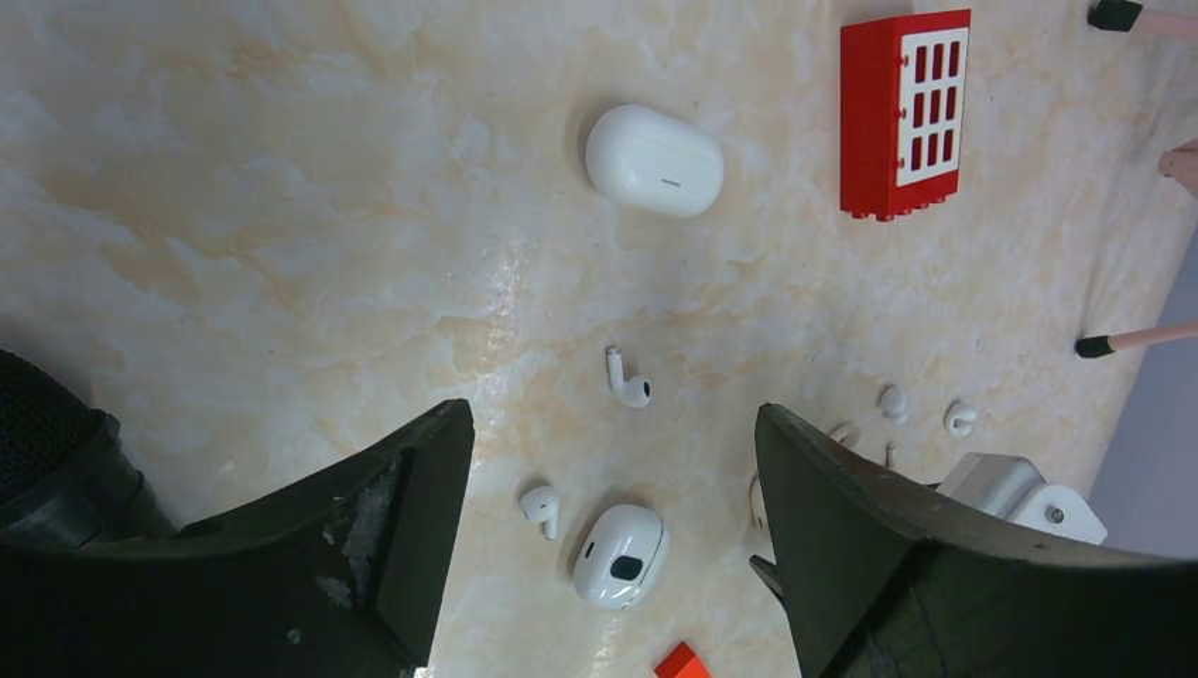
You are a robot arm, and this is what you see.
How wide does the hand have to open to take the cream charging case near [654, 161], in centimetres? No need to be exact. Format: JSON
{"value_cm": 4}

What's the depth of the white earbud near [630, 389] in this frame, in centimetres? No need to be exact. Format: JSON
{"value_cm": 29}

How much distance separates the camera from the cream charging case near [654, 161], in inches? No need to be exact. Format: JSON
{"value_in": 10}

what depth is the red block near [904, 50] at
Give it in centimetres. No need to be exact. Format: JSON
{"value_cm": 29}

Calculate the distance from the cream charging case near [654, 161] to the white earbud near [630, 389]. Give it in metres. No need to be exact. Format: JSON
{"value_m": 0.10}

